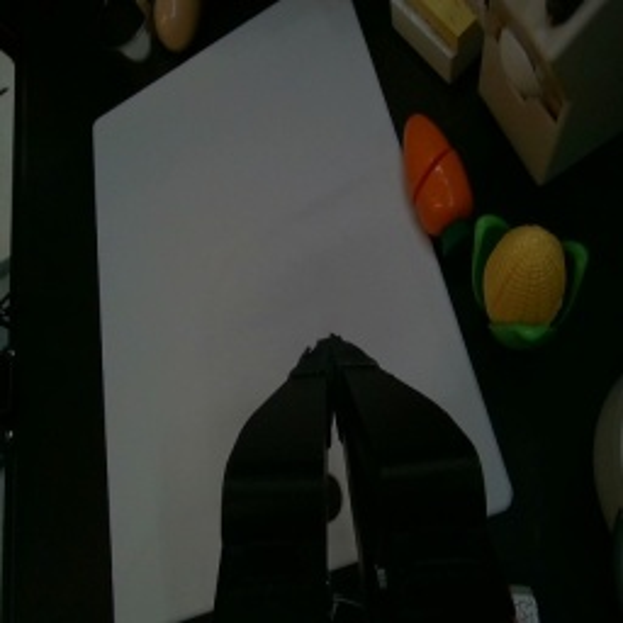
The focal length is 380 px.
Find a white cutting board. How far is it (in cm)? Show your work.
Location: (254, 210)
Edge pixels: (104, 352), (430, 245)
Apparent size = √((430 - 104)² + (352 - 245)²) = 343 px
Real size ≈ 27.6 cm
Depth = focal length · real size / apparent size = 380 · 27.6 / 343 = 30.6 cm
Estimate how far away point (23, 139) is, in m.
0.441
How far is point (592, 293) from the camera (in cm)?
23.4
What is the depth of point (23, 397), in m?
0.341
